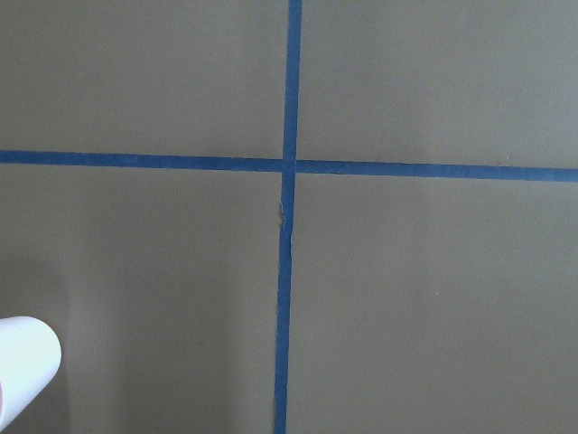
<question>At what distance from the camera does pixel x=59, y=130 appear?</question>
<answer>31.8 centimeters</answer>
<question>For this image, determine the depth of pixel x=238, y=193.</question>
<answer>32.0 centimeters</answer>
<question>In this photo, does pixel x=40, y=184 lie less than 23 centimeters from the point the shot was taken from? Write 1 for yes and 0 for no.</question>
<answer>0</answer>
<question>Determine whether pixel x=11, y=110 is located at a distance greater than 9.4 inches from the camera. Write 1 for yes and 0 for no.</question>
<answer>1</answer>
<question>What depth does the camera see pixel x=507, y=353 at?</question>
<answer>32.4 centimeters</answer>
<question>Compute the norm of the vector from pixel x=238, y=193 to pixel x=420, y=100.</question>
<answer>15.6 centimeters</answer>
